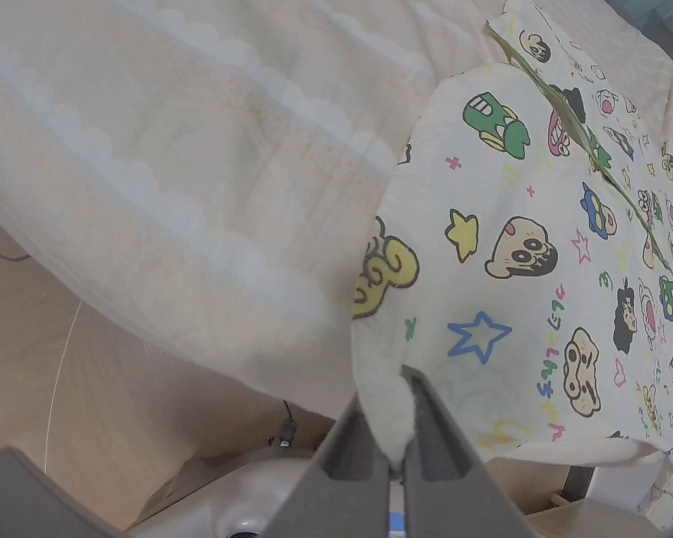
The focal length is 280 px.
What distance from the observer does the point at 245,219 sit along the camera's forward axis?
0.373ft

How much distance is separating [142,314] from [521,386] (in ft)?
0.546

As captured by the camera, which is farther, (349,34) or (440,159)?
(349,34)

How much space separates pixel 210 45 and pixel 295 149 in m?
0.077

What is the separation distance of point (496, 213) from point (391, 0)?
0.183m

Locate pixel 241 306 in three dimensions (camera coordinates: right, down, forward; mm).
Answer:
(-39, 16, 115)

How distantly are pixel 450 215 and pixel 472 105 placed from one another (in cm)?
7.4

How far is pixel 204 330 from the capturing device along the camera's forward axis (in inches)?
4.67

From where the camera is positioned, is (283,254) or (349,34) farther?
(349,34)

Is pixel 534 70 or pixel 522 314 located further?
pixel 534 70

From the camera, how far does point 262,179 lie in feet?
0.380

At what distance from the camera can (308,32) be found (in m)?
0.130

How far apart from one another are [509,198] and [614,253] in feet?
0.374

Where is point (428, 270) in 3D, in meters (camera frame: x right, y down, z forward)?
(0.032, 0.001, 0.095)

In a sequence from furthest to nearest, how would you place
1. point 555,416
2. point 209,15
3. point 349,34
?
1. point 349,34
2. point 209,15
3. point 555,416

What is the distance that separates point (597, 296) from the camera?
12.2 centimetres

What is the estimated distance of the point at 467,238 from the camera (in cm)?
10.4

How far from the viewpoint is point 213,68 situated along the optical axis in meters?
0.113

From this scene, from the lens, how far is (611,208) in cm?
14.6

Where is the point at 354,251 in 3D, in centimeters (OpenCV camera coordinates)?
(0.8, -0.8, 12.2)

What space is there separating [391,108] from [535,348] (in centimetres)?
14.3

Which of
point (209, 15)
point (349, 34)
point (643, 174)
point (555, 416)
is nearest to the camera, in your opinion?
point (555, 416)

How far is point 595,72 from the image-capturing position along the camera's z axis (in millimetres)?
205
